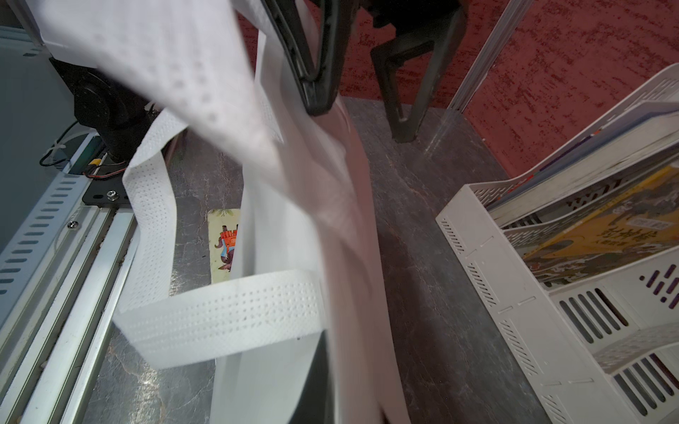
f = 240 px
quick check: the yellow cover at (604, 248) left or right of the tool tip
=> Looks like right.
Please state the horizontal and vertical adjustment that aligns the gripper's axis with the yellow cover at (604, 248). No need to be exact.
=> It's 35 cm right and 9 cm down.
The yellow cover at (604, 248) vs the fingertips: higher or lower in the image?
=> In the image, the yellow cover at (604, 248) appears higher than the fingertips.
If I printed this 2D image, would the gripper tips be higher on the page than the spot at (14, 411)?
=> Yes.
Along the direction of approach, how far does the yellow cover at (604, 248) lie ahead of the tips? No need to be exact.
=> Roughly 19 cm ahead of the tips.
